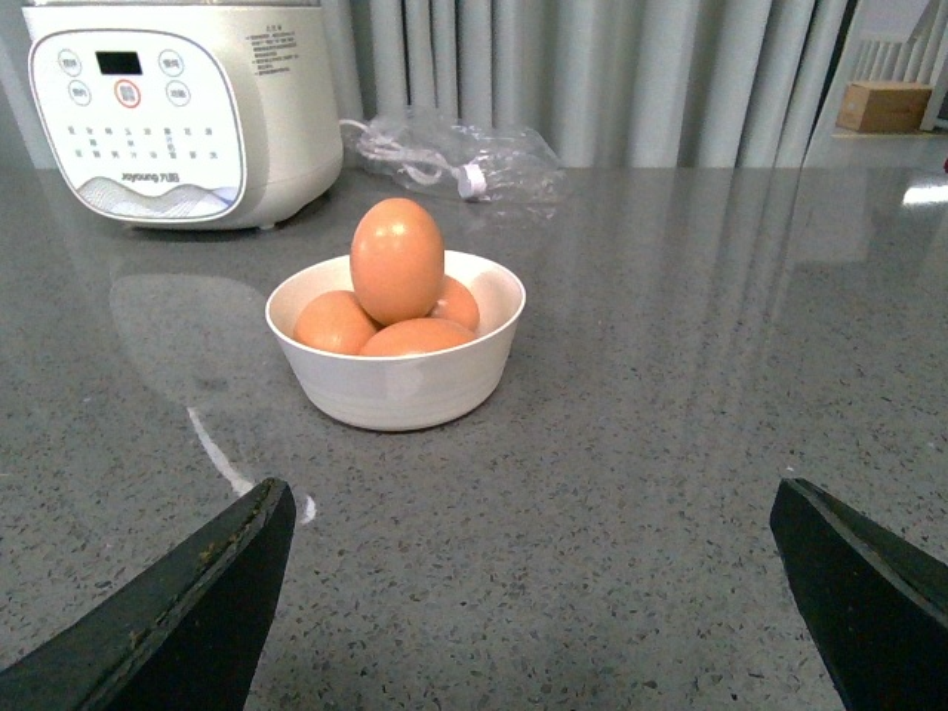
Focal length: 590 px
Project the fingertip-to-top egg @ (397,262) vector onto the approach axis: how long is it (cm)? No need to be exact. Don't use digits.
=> Sixteen centimetres.
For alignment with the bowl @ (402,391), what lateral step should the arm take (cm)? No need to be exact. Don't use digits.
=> Four centimetres to the left.
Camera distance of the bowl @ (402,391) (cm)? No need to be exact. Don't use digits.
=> Twenty-four centimetres.
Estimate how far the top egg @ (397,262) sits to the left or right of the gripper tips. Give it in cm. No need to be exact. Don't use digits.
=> Four centimetres to the left.
